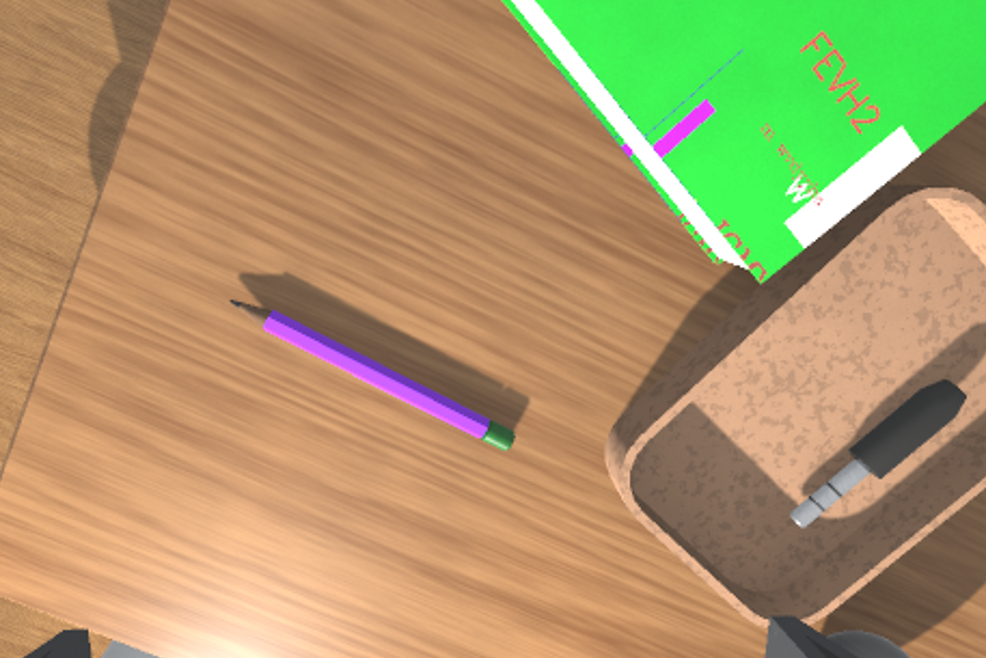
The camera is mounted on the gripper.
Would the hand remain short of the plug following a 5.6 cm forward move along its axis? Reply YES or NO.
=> YES
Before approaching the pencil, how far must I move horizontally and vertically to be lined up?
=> 1.6 cm to the left, then 0.1 cm up
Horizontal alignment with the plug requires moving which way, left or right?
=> right
